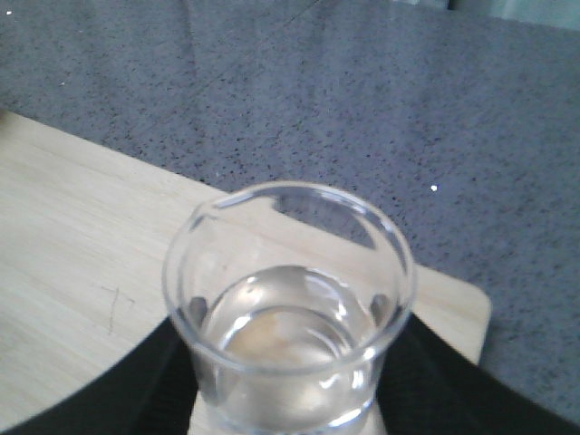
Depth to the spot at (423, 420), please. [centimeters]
Maybe 7.9 cm.

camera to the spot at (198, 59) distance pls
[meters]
0.350 m from the camera.

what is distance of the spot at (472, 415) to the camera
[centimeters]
6.5 cm, roughly.

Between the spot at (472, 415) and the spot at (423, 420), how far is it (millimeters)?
I'd say 16 mm.

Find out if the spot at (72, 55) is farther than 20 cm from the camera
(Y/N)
Y

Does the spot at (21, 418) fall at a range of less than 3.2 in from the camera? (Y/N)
N

